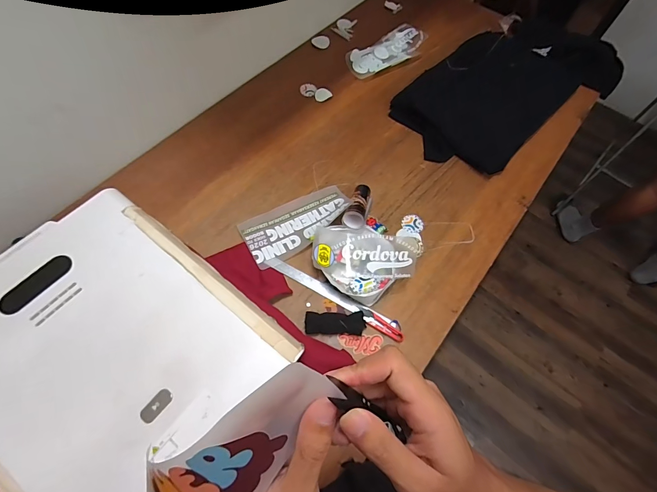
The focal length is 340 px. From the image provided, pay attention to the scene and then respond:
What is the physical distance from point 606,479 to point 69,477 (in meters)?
1.791

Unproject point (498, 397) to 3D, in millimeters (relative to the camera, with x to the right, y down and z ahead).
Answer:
(721, 646, 1450)

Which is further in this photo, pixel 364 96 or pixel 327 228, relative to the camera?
pixel 364 96

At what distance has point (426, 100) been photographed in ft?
3.397

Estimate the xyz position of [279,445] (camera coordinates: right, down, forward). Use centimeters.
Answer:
(-2.8, 11.4, 19.5)

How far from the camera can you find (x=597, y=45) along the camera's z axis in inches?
45.65

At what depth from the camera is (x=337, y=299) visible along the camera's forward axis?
77.2 centimetres

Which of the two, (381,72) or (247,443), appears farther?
(381,72)

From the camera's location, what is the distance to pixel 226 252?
0.811m

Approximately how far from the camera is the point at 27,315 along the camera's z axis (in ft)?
1.830

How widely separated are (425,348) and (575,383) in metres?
1.198

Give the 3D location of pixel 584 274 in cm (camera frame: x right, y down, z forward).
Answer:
(130.0, 14.4, 173.2)

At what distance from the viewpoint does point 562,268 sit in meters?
1.757

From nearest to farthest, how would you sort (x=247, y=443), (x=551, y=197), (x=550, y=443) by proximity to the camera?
(x=247, y=443) < (x=550, y=443) < (x=551, y=197)

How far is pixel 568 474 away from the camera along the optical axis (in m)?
1.349

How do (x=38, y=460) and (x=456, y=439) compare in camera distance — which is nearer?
(x=456, y=439)

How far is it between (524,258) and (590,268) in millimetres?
323

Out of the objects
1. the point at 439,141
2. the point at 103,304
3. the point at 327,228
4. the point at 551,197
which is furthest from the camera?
the point at 551,197

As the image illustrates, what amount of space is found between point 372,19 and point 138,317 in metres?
1.281

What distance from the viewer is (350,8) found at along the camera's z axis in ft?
4.157

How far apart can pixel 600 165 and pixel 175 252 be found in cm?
212.7

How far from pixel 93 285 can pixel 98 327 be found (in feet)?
0.263

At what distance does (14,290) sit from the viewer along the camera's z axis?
56.4cm
